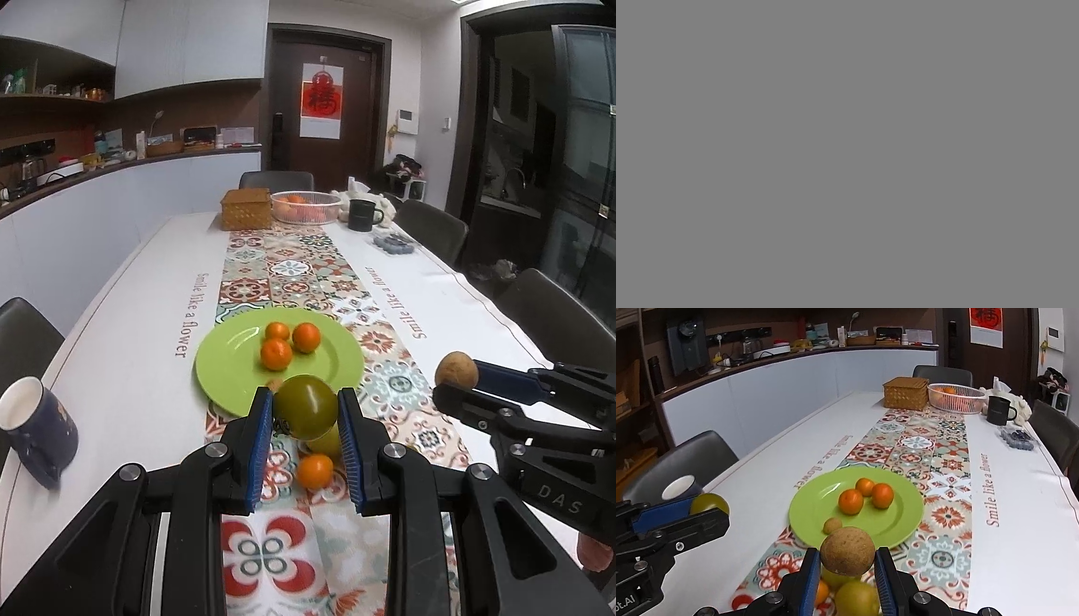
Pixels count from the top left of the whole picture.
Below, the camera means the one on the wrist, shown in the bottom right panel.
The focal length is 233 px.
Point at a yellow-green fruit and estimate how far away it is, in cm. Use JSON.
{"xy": [857, 602], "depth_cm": 21.8}
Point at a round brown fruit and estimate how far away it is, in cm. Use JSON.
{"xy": [848, 551], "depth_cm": 11.2}
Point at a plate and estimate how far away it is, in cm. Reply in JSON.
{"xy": [814, 508], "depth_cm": 40.3}
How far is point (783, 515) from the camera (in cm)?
40.6
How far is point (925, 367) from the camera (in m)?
1.207
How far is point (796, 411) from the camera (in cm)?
157.5
